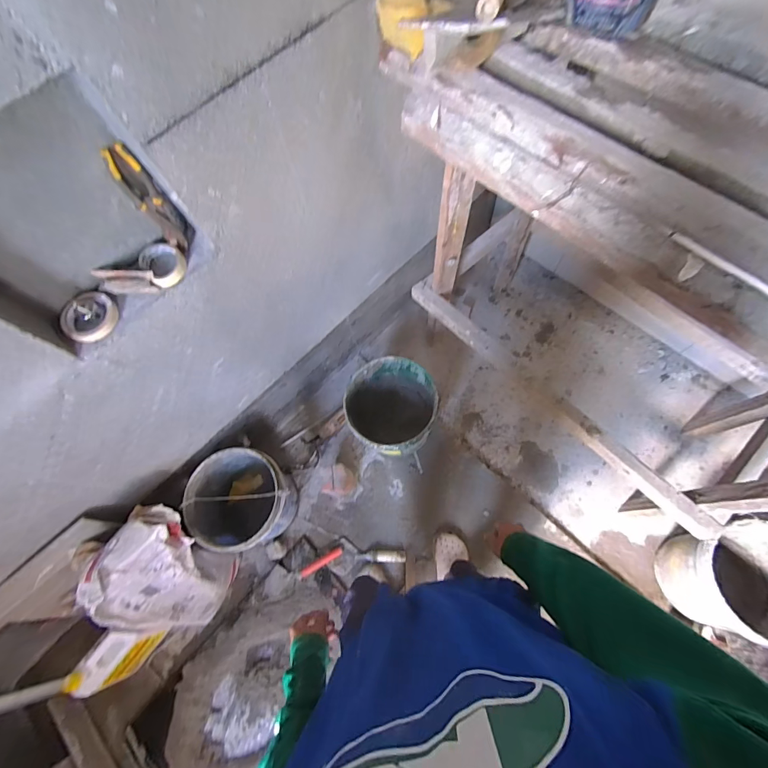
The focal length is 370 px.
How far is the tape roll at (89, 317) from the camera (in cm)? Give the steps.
Edges: (59, 317), (120, 317)
Actual span across the view ≈ 12.0 cm
Span in the image = 120 - 59 = 61 px
Depth = focal length × actual span / span in the image = 370 × 12.0 / 61 = 72.8 cm
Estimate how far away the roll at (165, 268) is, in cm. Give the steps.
Edges: (146, 246), (178, 284)
Actual span across the view ≈ 10.2 cm
Span in the image = √((178 - 146)² + (284 - 246)²) = 50 px
Depth = focal length × actual span / span in the image = 370 × 10.2 / 50 = 75.5 cm
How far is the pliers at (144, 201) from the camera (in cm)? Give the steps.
Edges: (106, 146), (190, 246)
Actual span across the view ≈ 24.4 cm
Span in the image = √((190 - 106)² + (246 - 146)²) = 131 px
Depth = focal length × actual span / span in the image = 370 × 24.4 / 131 = 68.9 cm
